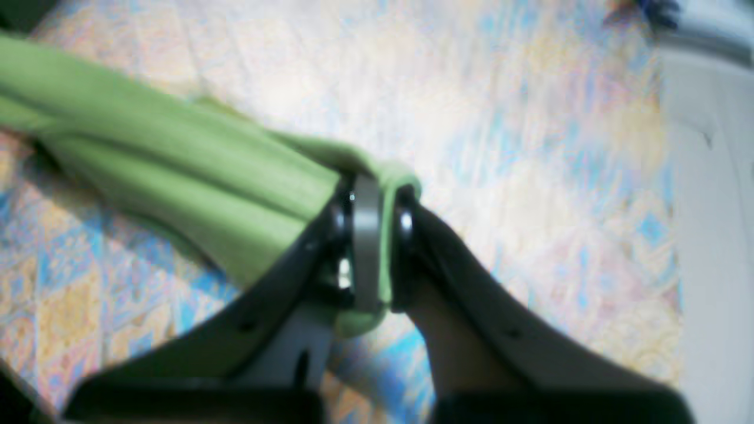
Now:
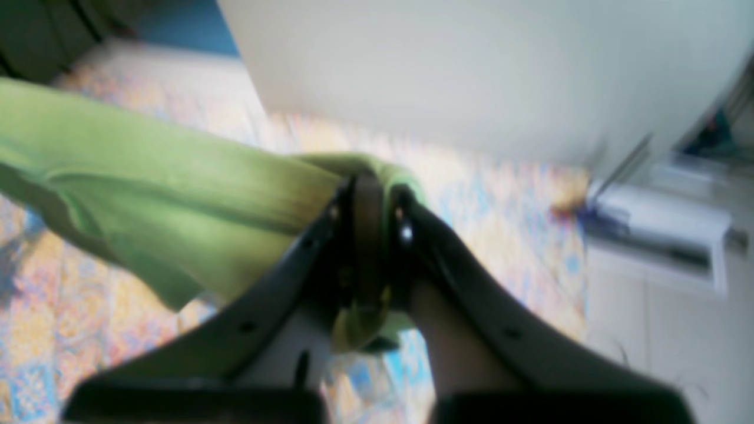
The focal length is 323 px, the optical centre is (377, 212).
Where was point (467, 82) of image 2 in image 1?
out of view
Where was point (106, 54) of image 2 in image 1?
out of view
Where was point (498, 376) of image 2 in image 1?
on the gripper
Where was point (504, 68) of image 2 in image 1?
out of view
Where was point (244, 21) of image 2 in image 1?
out of view
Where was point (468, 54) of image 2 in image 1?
out of view
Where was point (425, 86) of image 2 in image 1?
out of view
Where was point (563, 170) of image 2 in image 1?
out of view
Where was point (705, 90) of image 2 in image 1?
out of view
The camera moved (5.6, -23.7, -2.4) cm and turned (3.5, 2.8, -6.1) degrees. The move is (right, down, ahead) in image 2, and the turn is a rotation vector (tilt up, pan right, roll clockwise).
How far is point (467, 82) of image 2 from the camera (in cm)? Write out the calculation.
In image 1: out of view, so can't triangulate
Estimated depth ~ 53.1 cm
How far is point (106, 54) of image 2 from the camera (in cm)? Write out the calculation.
In image 1: out of view, so can't triangulate
Estimated depth ~ 89.4 cm
